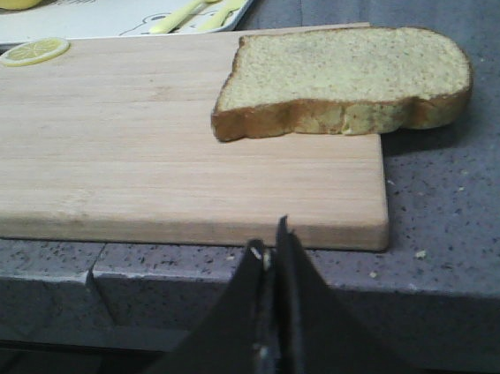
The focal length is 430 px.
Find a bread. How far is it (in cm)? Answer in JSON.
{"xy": [339, 74], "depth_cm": 25.1}
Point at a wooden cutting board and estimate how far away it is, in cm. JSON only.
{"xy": [146, 153], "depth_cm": 23.7}
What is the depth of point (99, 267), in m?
0.193
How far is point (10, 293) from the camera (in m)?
0.200
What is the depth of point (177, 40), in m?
0.384
